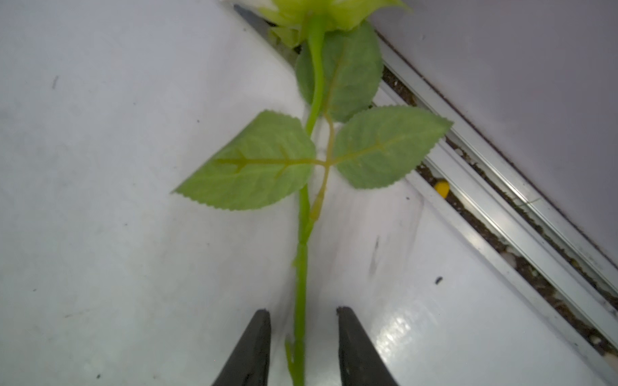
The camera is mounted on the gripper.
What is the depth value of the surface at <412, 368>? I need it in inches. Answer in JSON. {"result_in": 4}
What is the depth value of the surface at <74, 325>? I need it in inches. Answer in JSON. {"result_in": 4}
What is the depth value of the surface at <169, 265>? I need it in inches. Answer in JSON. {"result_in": 4}
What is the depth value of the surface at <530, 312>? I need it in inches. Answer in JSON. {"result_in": 4}
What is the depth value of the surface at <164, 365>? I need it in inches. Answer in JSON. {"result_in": 4}
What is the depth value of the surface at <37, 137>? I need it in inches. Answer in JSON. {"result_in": 4}
